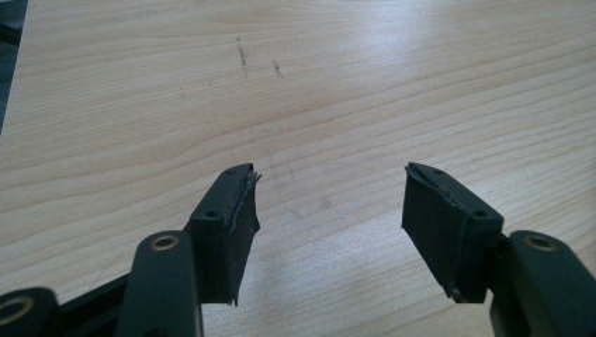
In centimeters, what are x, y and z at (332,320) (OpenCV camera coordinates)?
(1.4, 6.4, 12.8)

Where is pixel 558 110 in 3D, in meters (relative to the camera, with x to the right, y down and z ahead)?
(0.159, -0.036, 0.184)

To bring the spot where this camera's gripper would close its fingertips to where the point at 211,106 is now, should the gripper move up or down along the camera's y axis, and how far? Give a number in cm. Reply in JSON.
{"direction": "up", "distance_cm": 4.6}

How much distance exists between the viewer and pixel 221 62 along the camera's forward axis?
0.207 meters

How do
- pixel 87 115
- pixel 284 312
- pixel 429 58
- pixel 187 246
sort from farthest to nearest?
1. pixel 429 58
2. pixel 87 115
3. pixel 284 312
4. pixel 187 246

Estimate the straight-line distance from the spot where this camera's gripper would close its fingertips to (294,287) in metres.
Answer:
0.052

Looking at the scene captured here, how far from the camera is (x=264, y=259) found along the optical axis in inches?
5.58

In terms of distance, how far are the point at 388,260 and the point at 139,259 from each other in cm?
11.1

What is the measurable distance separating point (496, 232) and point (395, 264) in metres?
0.076

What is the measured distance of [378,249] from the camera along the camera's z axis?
14.3 cm

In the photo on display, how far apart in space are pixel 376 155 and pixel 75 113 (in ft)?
0.601

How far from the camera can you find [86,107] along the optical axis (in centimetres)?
18.8

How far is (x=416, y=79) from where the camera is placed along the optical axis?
0.650 ft

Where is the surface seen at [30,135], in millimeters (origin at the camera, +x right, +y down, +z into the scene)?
(-158, -20, 178)

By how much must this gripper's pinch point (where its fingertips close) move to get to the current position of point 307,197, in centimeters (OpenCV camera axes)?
(-0.5, 0.7, 4.4)

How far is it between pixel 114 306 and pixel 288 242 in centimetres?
9.0

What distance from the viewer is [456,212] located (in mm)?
74

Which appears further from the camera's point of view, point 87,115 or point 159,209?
point 87,115

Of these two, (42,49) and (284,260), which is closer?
(284,260)

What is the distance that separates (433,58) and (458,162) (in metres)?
0.083

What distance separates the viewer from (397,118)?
18.2cm

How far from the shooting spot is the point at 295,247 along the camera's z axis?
0.144 m

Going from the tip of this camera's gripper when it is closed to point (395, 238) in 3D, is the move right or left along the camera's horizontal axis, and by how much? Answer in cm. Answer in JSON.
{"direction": "right", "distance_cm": 3.7}

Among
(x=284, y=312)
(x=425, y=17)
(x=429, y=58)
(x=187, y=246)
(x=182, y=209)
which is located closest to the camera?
(x=187, y=246)

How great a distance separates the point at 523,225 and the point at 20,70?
31.8cm

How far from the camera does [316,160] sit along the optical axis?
0.551 feet

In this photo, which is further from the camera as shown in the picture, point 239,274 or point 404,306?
point 404,306
